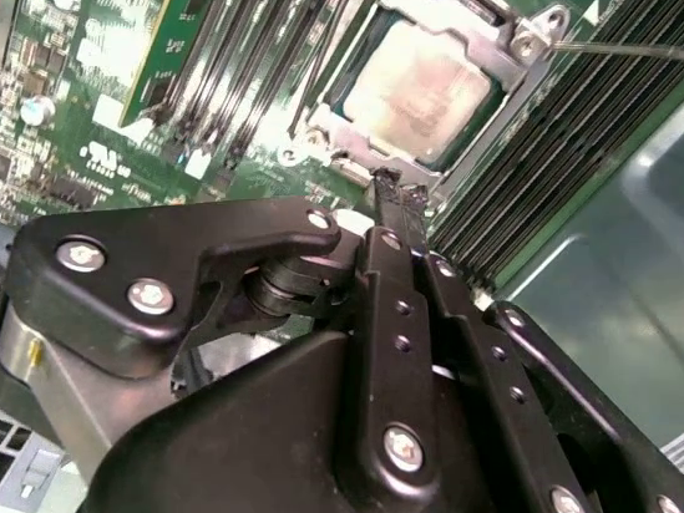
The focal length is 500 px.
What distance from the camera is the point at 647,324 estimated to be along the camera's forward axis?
0.162m

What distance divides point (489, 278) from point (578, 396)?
5.12 inches

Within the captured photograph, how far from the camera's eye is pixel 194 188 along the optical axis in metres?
0.208

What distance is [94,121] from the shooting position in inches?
7.56

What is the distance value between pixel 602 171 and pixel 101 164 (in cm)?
20.6

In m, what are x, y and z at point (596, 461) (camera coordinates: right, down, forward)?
(0.048, 0.038, 0.092)

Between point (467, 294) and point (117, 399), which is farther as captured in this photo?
point (467, 294)

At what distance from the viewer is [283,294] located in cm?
11.3

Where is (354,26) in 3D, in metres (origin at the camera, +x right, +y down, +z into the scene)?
(0.004, -0.080, 0.169)

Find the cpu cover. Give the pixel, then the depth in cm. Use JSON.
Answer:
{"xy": [349, 146], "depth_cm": 19.0}

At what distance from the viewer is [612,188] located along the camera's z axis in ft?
0.659

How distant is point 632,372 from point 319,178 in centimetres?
13.3

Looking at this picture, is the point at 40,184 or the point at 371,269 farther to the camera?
the point at 40,184

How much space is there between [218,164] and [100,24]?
0.063 m

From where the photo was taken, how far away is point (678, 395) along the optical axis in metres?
0.142

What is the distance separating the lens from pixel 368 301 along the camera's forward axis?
0.092 metres

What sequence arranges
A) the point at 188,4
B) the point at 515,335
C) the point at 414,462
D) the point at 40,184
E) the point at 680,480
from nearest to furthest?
1. the point at 414,462
2. the point at 680,480
3. the point at 515,335
4. the point at 188,4
5. the point at 40,184

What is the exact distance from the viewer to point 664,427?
142 millimetres
